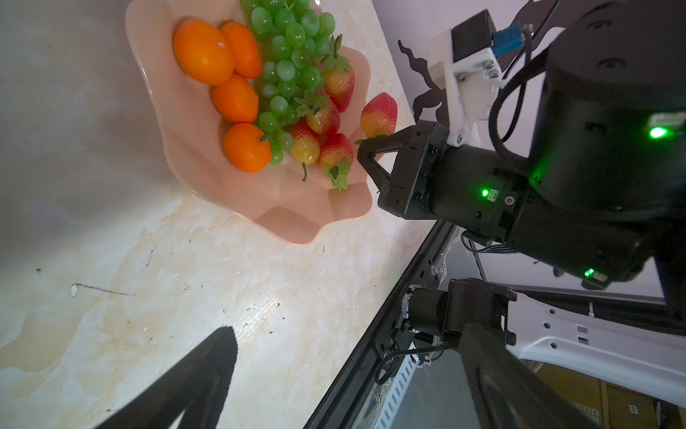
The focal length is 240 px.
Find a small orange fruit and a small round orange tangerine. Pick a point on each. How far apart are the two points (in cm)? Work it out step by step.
Small orange fruit: pixel (201, 45), depth ≈ 17.7 cm
Small round orange tangerine: pixel (234, 97), depth ≈ 21.3 cm
Difference in the image plane ≈ 2.2 cm
Depth difference = 21.3 − 17.7 = 3.6 cm
Total distance = √(difference in the image plane² + depth difference²) = √(2.2² + 3.6²) = 4.2 cm
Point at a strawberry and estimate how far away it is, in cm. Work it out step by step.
Position in the image: (337, 151)
Edges: (331, 181), (341, 133)
Apparent size = √((341 − 331)² + (181 − 133)²) = 49 px
True size ≈ 5.8 cm
Distance from the camera = focal length × true size / apparent size = 240 × 5.8 / 49 = 28.4 cm
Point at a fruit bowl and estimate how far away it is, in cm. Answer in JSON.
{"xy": [291, 207], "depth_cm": 24.6}
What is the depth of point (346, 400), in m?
0.303
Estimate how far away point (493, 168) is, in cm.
16.0
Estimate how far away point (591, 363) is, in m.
0.249
